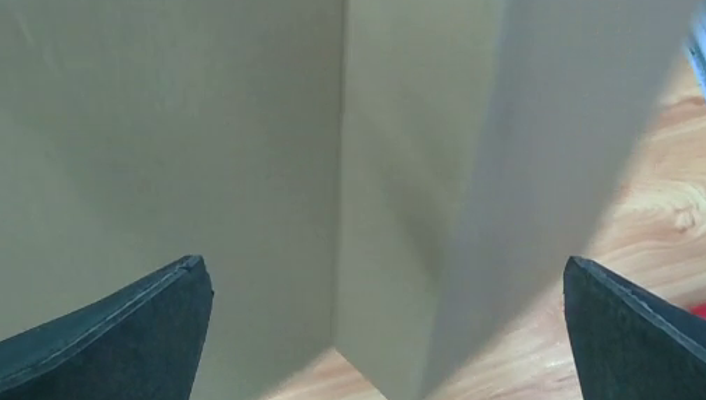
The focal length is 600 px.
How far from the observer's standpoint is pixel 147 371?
11.4 centimetres

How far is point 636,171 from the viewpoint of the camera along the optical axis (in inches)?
18.78

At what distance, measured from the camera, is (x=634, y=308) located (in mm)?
103

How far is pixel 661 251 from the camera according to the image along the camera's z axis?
0.461 m

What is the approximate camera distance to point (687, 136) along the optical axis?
473 mm

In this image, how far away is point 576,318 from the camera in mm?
136

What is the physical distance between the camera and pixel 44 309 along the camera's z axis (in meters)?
0.206

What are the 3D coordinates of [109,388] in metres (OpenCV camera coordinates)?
(-0.039, 0.031, 0.100)

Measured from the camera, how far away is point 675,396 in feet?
0.286

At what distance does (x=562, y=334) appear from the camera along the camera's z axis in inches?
18.30
